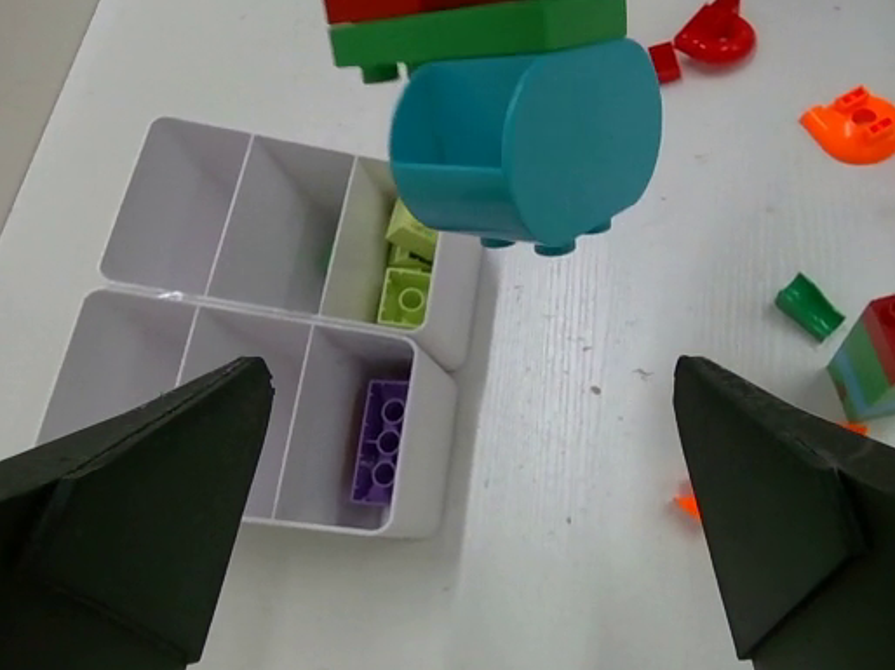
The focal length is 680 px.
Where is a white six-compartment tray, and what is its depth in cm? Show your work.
Position in the image: (246, 249)
Opposite edges: (93, 293), (443, 369)
Span in the image = sqrt((443 - 93)**2 + (369 - 293)**2) = 358 px
Real span ~ 17.2 cm
Depth = focal length * real span / span in the image = 680 * 17.2 / 358 = 32.7 cm
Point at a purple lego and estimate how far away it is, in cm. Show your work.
Position in the image: (385, 406)
Opposite edges: (370, 503), (388, 382)
Span in the image = sqrt((388 - 370)**2 + (503 - 382)**2) = 122 px
Real span ~ 6.2 cm
Depth = focal length * real span / span in the image = 680 * 6.2 / 122 = 34.6 cm
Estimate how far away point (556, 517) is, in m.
0.355
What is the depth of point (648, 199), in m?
0.409
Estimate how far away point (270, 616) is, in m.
0.374
